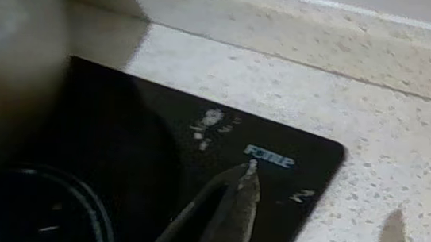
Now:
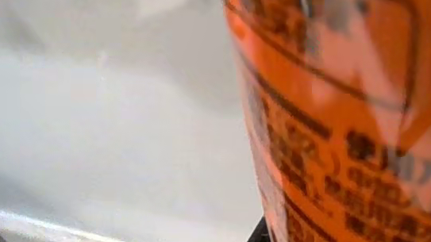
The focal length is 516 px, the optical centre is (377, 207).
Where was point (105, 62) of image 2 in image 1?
out of view
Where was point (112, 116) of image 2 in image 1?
out of view
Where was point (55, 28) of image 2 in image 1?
out of view
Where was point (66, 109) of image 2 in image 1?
out of view
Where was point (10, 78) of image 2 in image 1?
out of view
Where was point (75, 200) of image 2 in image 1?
out of view
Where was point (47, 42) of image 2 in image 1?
out of view
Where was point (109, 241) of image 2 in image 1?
out of view
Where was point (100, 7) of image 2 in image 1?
out of view
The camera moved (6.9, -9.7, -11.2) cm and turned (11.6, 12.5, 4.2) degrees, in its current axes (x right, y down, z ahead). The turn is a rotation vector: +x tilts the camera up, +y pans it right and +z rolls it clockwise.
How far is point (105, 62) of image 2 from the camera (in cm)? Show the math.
Same point in image 1: out of view, so can't triangulate
Estimated depth ≈ 30.0 cm
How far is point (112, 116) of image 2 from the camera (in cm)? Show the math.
Same point in image 1: out of view, so can't triangulate
Estimated depth ≈ 33.3 cm
